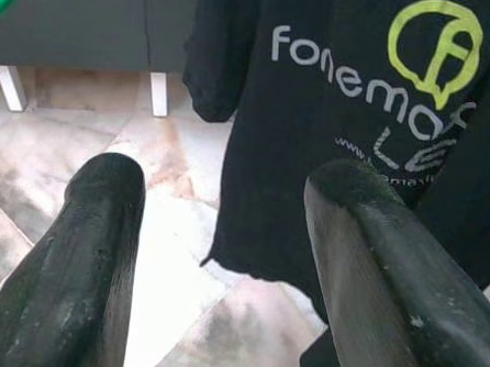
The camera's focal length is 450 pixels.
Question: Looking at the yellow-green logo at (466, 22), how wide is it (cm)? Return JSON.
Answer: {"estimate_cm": 6.5}

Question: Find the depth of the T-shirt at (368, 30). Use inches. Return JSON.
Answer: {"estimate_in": 13.5}

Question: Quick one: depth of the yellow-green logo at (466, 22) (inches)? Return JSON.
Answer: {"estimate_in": 11.3}

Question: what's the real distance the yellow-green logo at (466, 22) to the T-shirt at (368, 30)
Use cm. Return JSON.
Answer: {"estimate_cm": 7.0}

